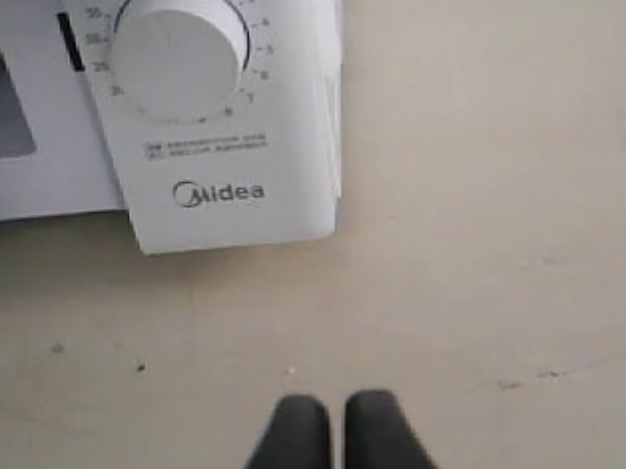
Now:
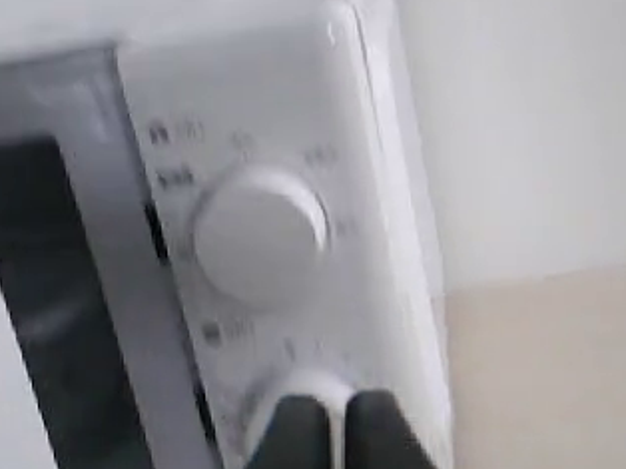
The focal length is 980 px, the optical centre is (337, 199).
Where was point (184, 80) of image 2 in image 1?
out of view
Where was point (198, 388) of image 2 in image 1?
[59, 7]
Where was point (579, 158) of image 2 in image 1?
out of view
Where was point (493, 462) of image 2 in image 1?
[382, 119]
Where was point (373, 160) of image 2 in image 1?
out of view
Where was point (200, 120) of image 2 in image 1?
out of view
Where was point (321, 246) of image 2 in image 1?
out of view
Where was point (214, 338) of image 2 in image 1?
out of view
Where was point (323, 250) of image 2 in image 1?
out of view
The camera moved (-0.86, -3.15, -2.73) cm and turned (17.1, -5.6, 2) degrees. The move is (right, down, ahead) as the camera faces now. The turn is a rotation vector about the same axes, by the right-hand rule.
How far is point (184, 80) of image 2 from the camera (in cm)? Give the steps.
Match in image 1: out of view, so can't triangulate
Depth ≈ 33.4 cm
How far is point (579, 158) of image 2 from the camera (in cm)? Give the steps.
Match in image 1: out of view, so can't triangulate
Depth ≈ 68.0 cm
